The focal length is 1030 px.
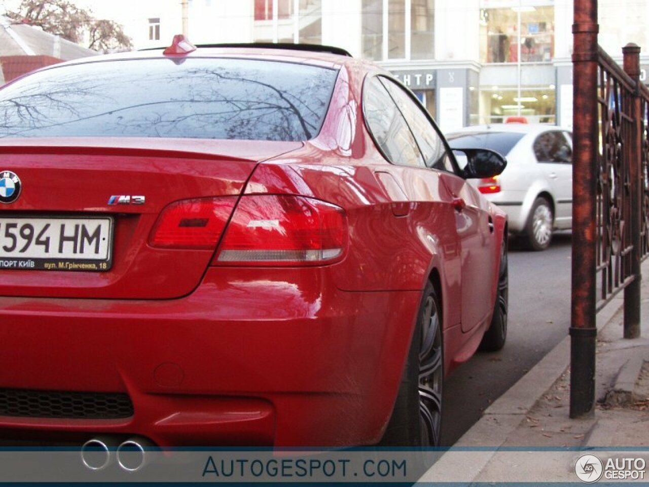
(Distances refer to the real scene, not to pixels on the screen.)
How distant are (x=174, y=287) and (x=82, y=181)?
1.35 feet

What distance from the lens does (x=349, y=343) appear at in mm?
2979

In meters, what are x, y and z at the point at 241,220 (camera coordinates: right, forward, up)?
(-0.24, 2.93, 0.06)

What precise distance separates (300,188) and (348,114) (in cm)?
66

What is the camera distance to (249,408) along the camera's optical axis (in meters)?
2.91

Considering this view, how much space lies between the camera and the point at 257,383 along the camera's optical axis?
2.87m

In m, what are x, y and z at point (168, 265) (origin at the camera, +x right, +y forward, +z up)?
(-0.44, 2.92, -0.06)

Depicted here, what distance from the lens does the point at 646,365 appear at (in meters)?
5.44

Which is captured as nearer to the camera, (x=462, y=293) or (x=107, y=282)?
(x=107, y=282)

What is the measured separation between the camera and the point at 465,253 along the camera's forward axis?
4488 mm

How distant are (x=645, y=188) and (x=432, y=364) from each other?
3.44 meters

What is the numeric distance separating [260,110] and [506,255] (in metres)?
3.20

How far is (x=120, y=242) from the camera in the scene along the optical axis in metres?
2.96

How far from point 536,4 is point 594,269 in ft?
106

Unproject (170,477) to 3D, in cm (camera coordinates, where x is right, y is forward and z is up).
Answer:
(-51, 341, -78)

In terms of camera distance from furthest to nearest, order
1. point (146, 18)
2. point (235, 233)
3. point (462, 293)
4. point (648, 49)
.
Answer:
point (146, 18), point (648, 49), point (462, 293), point (235, 233)

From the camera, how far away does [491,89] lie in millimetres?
35844

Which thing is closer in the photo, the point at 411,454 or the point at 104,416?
the point at 104,416

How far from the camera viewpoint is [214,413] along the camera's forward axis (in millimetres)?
2902

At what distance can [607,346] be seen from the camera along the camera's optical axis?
19.9 feet

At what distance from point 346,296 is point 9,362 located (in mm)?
980

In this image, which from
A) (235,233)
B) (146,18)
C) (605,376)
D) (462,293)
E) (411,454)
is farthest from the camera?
(146,18)
